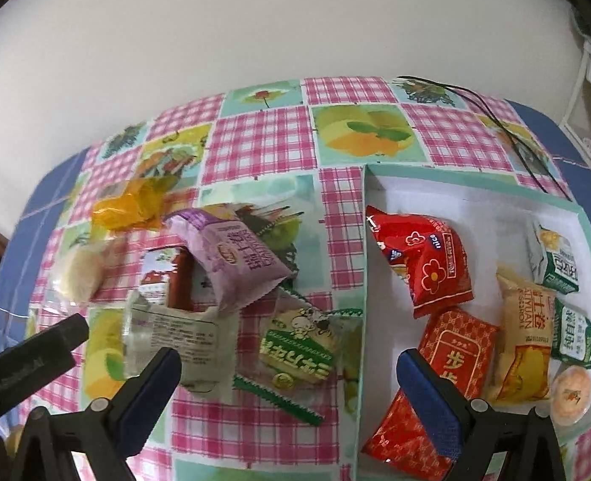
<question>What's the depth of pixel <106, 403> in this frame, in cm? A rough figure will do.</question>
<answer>Around 5 centimetres</answer>
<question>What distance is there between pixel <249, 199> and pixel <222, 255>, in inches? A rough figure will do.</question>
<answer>Around 4 inches</answer>
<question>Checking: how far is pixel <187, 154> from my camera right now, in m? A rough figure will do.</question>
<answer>Around 0.29 metres</answer>
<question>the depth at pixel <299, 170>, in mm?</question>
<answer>Around 251 millimetres</answer>
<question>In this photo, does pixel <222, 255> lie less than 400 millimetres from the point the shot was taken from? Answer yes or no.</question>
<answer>Yes</answer>
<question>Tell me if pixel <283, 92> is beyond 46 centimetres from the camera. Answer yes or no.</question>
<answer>No</answer>
